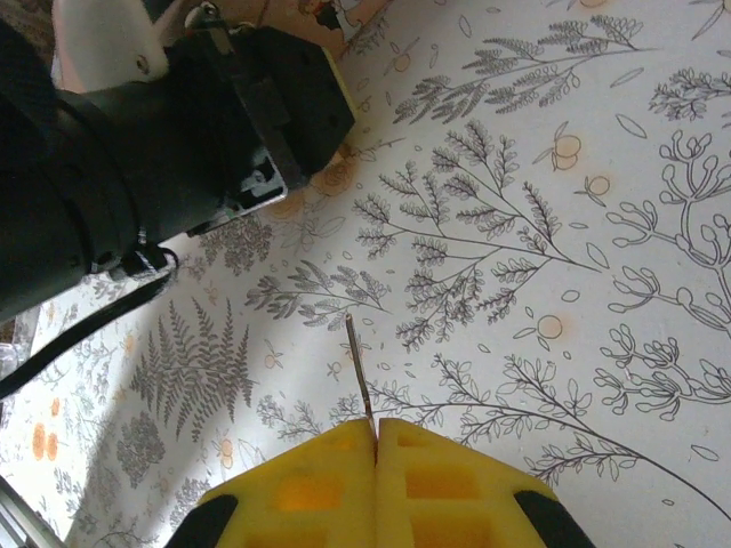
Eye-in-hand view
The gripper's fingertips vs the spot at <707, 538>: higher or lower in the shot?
Higher.

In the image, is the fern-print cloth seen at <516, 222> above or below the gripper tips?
Above.

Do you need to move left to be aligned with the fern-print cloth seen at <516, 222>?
No.

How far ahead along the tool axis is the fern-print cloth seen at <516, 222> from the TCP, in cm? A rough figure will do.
10

